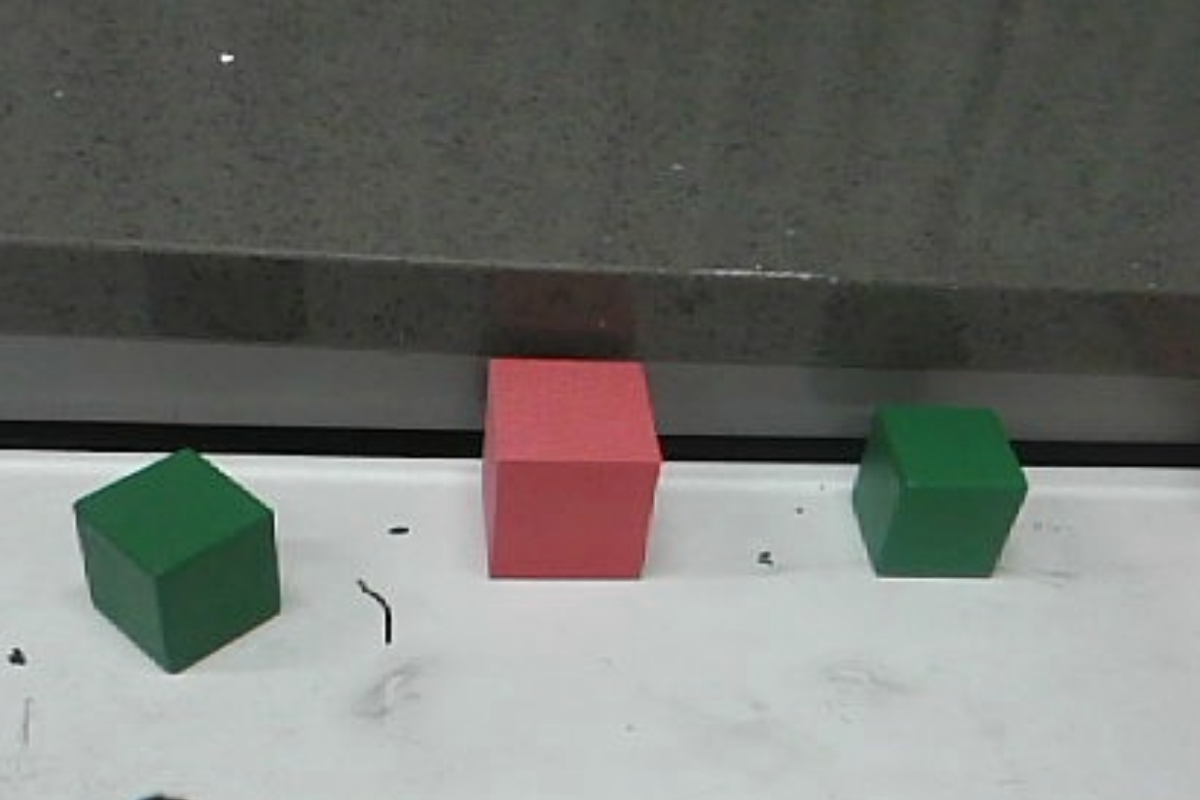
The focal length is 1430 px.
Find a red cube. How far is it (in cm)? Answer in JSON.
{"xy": [573, 451], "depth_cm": 51.0}
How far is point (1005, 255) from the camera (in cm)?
57.0
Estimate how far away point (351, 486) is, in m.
0.576
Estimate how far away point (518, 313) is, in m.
0.546
